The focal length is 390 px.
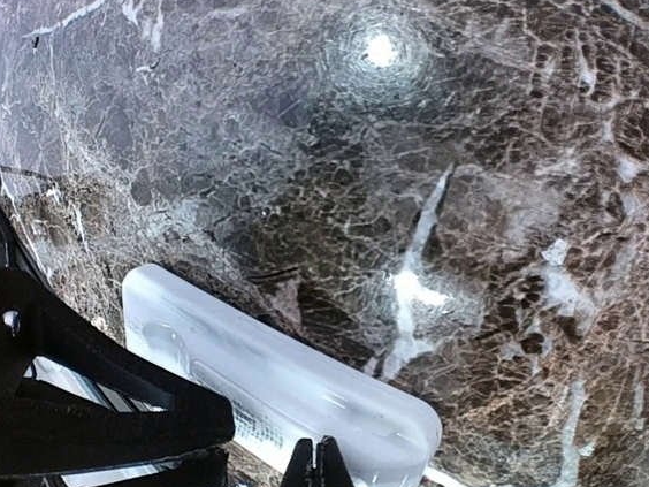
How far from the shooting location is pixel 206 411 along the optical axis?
0.093 metres

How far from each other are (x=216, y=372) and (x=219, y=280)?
0.115ft

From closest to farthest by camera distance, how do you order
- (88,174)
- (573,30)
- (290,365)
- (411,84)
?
1. (573,30)
2. (411,84)
3. (290,365)
4. (88,174)

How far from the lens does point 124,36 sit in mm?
145

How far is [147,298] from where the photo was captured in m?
0.140

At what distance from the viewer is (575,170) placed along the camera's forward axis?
0.235 feet

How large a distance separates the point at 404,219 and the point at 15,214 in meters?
0.365

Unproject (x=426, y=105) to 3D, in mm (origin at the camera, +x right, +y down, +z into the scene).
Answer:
(24, -32, 87)

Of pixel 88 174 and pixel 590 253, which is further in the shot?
pixel 88 174

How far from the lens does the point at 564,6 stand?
2.52 inches

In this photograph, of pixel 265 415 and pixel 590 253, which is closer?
pixel 590 253

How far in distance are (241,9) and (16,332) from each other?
0.116 metres

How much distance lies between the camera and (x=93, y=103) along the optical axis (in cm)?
16.8

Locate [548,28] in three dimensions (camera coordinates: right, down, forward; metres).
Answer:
(0.049, -0.047, 0.067)

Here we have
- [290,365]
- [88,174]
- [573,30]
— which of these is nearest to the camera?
[573,30]

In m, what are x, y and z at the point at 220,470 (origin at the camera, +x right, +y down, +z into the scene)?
(-0.028, 0.060, 0.091)

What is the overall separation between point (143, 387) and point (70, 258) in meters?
0.174

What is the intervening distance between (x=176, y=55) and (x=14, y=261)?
33.4 cm

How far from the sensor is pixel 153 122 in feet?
0.468

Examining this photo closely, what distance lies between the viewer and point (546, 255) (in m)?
0.079

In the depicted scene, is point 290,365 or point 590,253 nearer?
point 590,253

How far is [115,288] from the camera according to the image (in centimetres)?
18.7

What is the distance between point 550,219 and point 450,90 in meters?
0.037
